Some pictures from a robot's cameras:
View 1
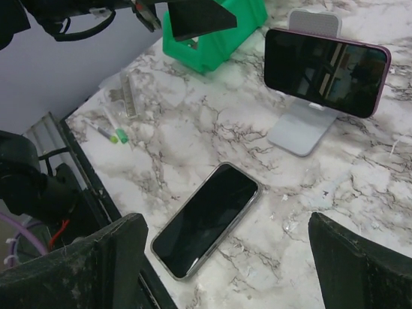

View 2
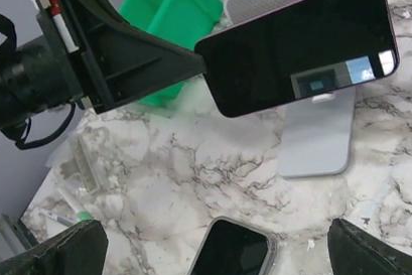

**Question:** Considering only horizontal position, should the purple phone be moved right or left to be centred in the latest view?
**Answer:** left

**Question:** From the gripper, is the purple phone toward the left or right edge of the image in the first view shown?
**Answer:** right

